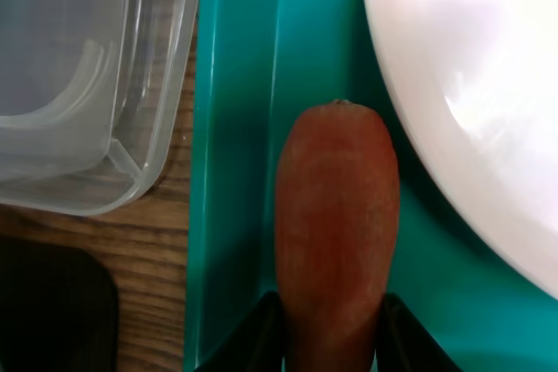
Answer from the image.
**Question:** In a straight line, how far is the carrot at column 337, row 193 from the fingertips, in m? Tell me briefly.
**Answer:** The carrot at column 337, row 193 sits 0.037 meters from the gripper's fingertips.

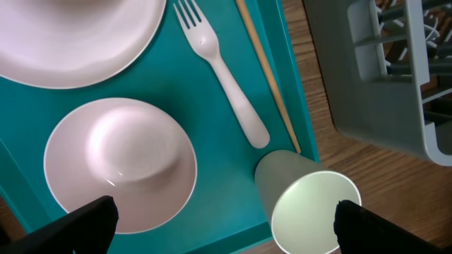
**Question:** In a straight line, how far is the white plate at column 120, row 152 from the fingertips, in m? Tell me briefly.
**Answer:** The white plate at column 120, row 152 sits 0.168 meters from the gripper's fingertips.

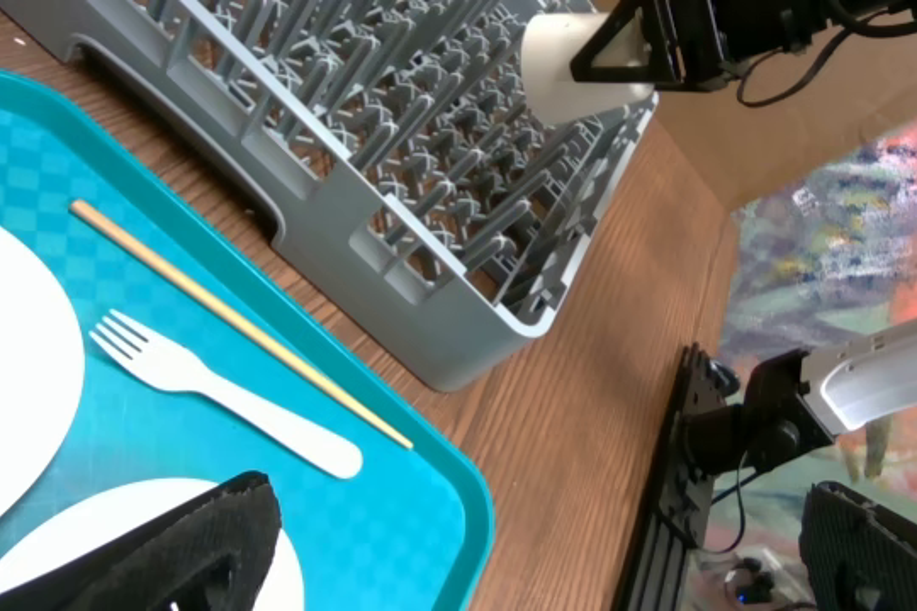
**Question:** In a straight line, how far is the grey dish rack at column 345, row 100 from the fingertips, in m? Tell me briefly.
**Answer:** The grey dish rack at column 345, row 100 sits 0.440 meters from the gripper's fingertips.

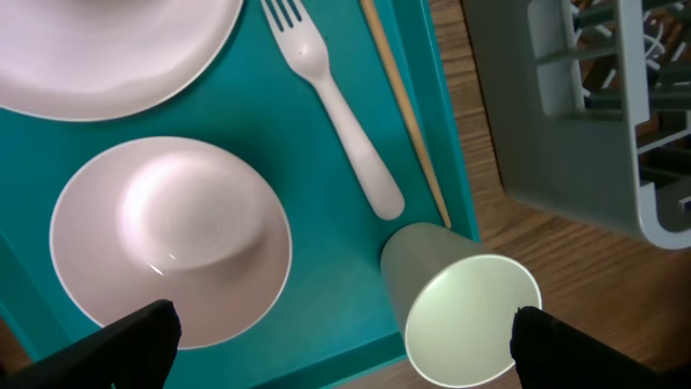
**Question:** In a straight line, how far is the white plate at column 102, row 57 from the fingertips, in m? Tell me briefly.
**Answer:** The white plate at column 102, row 57 sits 0.201 meters from the gripper's fingertips.

